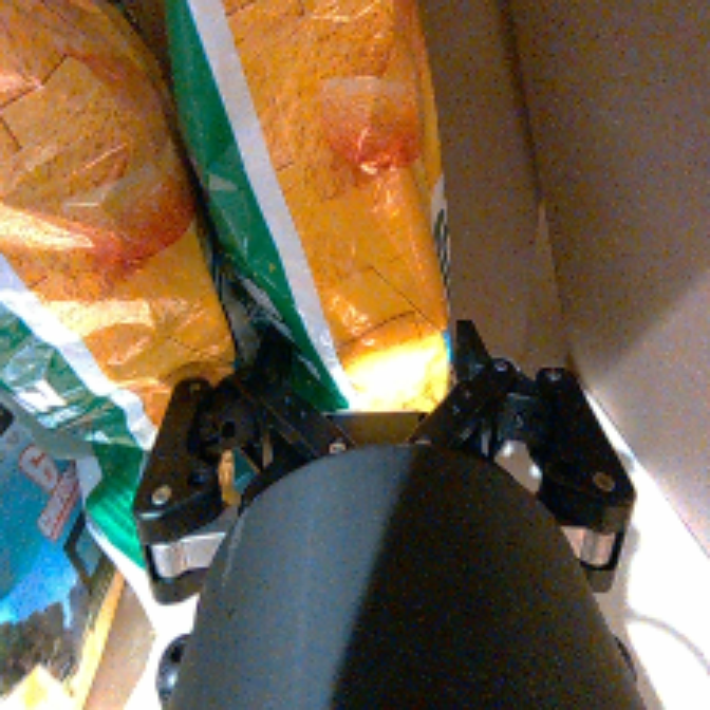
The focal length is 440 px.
What's the depth of point 505,147 in this frame?
Options: 500 mm | 259 mm
Answer: 259 mm
Estimate how far from the lens point 39,553 is.
Options: 333 mm | 56 mm | 101 mm | 184 mm
Answer: 184 mm
From where this photo was taken, how far away is point 702,375?
Options: 91 mm | 182 mm
Answer: 182 mm
